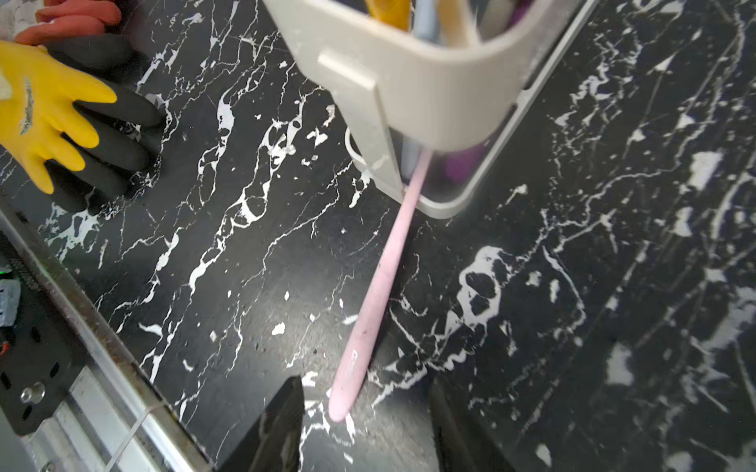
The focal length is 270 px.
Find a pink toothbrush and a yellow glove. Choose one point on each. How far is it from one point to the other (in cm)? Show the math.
Pink toothbrush: at (355, 359), depth ≈ 14.7 cm
Yellow glove: at (51, 130), depth ≈ 19.7 cm
Offset across the image ≈ 26.7 cm
Depth offset = 19.7 - 14.7 = 5.0 cm
Straight-line distance = sqrt(offset across the image^2 + depth offset^2) = sqrt(26.7^2 + 5.0^2) = 27.2 cm
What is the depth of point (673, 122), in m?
0.136
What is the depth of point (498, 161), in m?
0.152
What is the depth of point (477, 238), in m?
0.148
